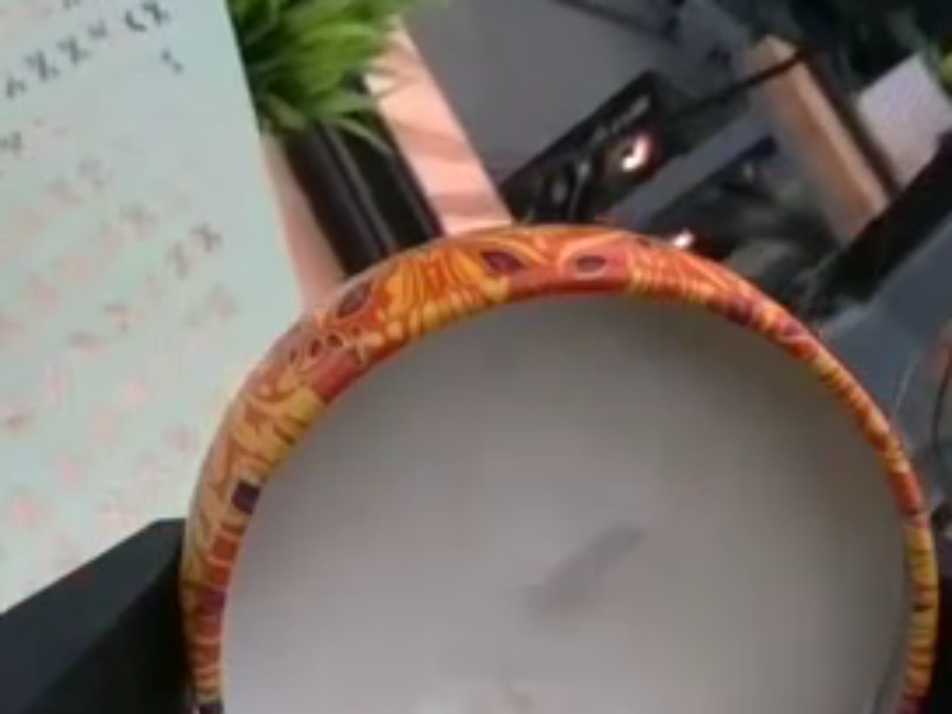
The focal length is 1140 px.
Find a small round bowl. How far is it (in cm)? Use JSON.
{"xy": [540, 320], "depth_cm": 8.7}
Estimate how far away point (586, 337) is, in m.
0.09
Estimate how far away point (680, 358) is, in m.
0.09
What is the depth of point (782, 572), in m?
0.10
